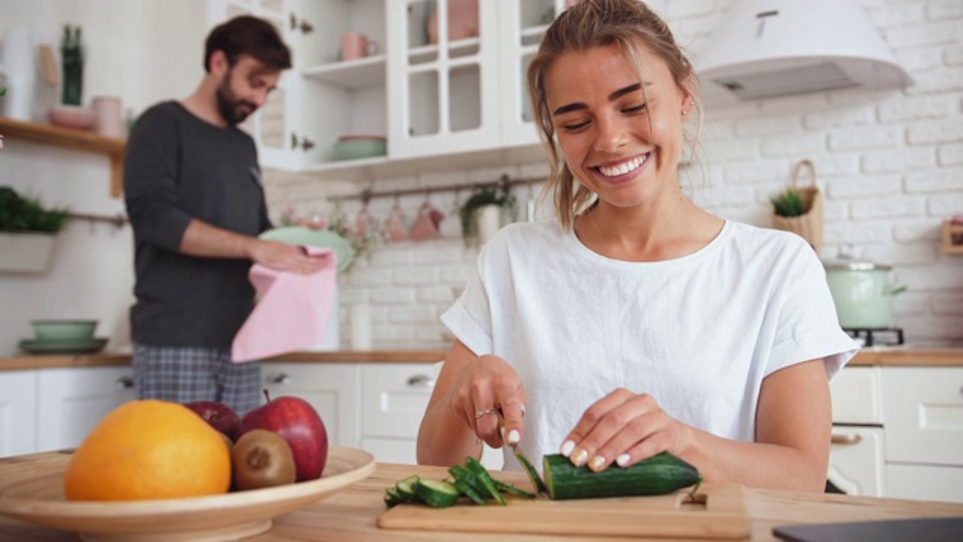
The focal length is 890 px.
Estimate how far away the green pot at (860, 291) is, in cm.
256.2
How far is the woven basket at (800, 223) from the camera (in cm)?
282.0
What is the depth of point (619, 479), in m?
0.80
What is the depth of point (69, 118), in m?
3.34
